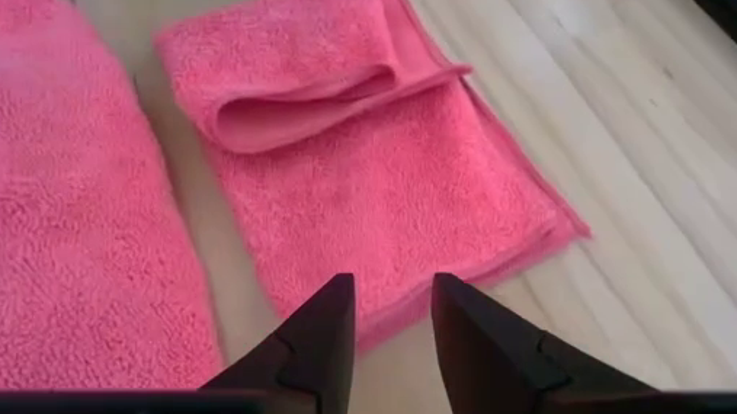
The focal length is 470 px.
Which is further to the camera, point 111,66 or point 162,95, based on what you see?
point 162,95

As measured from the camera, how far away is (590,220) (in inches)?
9.47

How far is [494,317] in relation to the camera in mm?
82

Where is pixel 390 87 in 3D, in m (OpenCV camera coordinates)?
(0.011, -0.061, 0.245)

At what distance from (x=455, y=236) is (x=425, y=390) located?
0.070 meters

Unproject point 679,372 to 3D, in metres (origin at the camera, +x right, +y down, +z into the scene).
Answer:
(0.139, 0.074, 0.212)

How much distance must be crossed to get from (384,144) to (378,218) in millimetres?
43

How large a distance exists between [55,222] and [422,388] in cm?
15.7

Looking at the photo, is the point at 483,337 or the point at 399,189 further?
the point at 399,189

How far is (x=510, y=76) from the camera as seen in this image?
0.912 feet

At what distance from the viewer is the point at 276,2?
0.267m

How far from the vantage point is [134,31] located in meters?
0.262

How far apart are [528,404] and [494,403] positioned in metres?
0.011

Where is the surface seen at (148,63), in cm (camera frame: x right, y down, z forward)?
(-11.9, -7.8, 25.3)

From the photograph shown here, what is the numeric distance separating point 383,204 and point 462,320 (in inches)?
5.74

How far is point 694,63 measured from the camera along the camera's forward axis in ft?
0.987

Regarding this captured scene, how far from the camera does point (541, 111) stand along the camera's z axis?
26.8 cm

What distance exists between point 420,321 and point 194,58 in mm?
170

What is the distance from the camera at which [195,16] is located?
10.72 inches

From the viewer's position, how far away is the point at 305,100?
0.772 feet

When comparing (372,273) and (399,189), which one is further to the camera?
(399,189)

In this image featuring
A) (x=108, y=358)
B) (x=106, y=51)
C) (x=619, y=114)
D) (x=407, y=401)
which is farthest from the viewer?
(x=619, y=114)

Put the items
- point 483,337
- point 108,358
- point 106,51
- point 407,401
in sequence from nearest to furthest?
point 483,337, point 108,358, point 407,401, point 106,51
